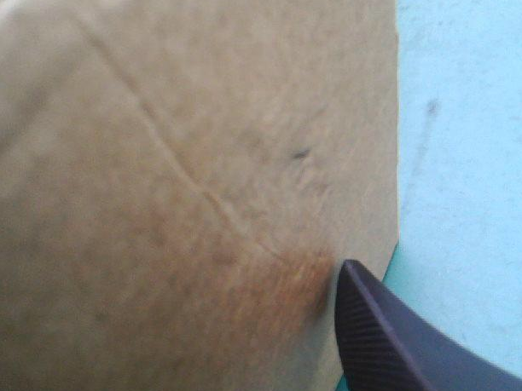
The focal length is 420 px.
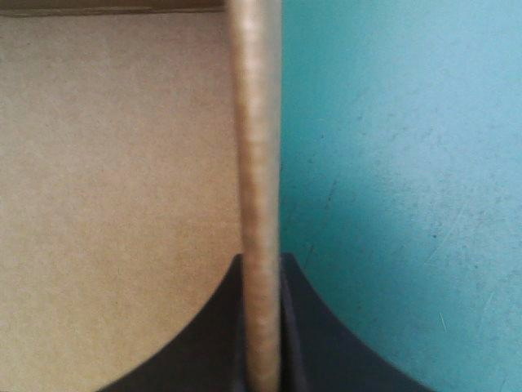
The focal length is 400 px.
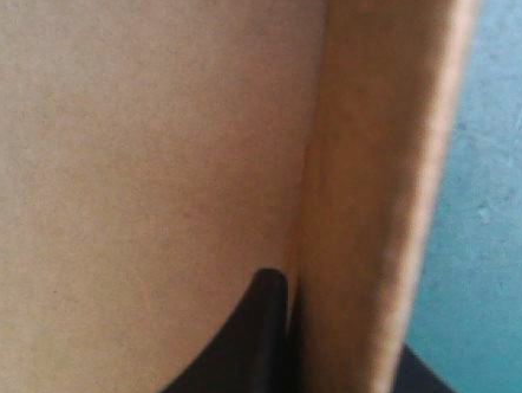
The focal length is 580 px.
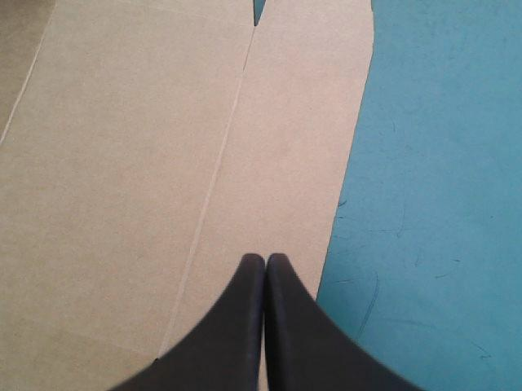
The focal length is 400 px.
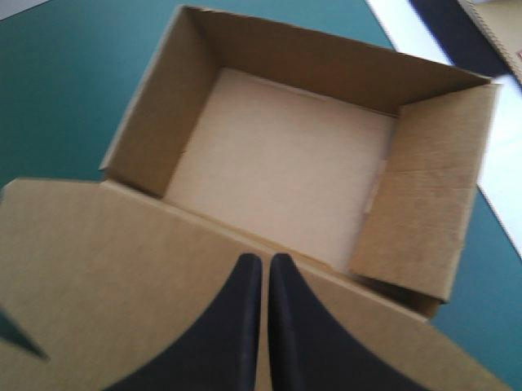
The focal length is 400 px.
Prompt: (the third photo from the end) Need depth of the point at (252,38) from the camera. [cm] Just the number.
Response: 15.0

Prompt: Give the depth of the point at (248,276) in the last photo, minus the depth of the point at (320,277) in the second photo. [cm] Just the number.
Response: -20.6

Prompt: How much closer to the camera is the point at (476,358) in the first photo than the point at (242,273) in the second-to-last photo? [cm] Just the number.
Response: 2.8

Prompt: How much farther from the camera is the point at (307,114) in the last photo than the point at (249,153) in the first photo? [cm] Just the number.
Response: 35.7

